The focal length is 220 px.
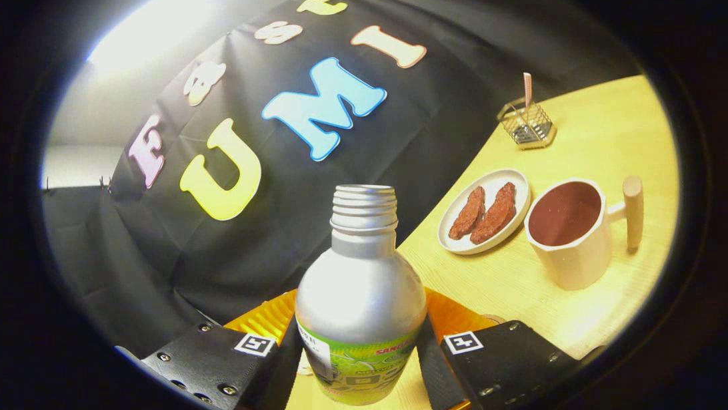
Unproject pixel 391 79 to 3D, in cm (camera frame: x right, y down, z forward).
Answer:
(8.9, -45.5, 58.1)

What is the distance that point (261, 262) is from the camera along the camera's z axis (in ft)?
1.870

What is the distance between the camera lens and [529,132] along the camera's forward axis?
14.81 inches

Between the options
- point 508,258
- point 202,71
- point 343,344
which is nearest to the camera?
point 343,344

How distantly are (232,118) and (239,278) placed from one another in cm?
56.9

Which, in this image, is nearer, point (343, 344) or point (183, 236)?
point (343, 344)

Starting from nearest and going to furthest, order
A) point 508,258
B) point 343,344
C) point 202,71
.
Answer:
point 343,344 < point 508,258 < point 202,71

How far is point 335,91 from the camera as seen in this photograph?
0.566m

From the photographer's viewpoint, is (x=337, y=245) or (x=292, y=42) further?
(x=292, y=42)

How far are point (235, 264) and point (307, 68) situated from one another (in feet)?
2.437

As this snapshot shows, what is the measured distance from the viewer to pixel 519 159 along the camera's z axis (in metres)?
0.416

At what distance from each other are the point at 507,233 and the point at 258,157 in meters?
0.616

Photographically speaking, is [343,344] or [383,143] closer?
[343,344]

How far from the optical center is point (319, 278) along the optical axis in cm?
9.0

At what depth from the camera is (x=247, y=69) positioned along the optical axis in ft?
1.748

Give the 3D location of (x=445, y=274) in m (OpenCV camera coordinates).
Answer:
(0.144, 0.142, 0.352)

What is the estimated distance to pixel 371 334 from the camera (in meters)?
0.075

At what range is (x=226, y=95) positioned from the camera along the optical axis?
1.746 ft

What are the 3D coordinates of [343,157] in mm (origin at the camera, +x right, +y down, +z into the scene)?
(-55, -146, 577)

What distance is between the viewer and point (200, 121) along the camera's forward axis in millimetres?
530

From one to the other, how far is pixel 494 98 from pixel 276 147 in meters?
0.786

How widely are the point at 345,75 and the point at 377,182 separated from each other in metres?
0.404

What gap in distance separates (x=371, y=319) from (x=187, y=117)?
87.8cm
